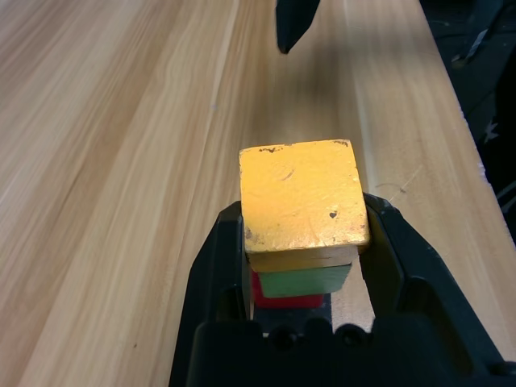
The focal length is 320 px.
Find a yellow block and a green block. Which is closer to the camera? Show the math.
Yellow block: pixel (303, 205), depth ≈ 10.6 cm
Green block: pixel (319, 280), depth ≈ 13.0 cm
Compare the depths: 10.6 < 13.0
Answer: yellow block
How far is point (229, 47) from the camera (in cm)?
35.0
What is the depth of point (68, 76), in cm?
33.3
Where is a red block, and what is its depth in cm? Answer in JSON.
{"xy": [303, 301], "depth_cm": 18.8}
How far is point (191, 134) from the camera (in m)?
0.29
